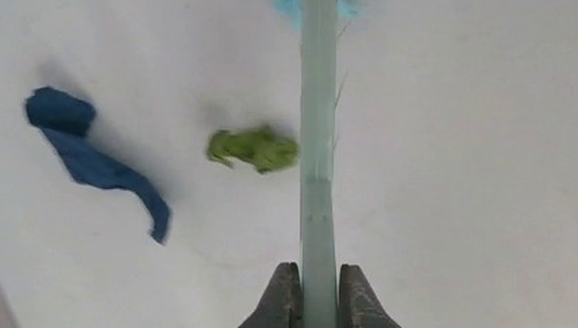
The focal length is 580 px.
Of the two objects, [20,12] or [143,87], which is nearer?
[143,87]

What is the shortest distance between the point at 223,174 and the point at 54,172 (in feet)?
0.533

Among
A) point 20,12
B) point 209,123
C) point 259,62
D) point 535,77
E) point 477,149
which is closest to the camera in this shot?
point 535,77

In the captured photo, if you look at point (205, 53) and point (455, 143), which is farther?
point (205, 53)

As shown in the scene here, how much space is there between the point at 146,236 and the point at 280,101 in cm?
16.2

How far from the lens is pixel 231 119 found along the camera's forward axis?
1.316 ft

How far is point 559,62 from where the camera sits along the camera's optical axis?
0.302 metres

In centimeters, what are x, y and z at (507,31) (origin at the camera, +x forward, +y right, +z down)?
(31.1, 11.9, -7.1)

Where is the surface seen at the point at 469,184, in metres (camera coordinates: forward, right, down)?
(0.336, 0.107, 0.012)

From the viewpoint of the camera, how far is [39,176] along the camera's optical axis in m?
0.496

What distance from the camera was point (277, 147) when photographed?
1.209ft

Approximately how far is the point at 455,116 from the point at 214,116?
0.541ft

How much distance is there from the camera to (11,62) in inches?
18.98

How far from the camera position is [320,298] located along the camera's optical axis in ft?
0.361

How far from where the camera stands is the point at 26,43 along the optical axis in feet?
1.543

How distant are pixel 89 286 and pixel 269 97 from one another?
243 mm

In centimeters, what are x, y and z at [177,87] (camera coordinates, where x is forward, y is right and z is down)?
(41.5, -7.6, -5.2)

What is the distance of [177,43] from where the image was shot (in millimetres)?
408

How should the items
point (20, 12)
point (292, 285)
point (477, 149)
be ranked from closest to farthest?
point (292, 285) < point (477, 149) < point (20, 12)

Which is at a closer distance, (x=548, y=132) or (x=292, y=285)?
(x=292, y=285)

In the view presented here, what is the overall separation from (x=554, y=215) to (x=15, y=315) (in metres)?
0.481

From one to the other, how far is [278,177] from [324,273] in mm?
273

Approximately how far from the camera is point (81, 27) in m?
0.443
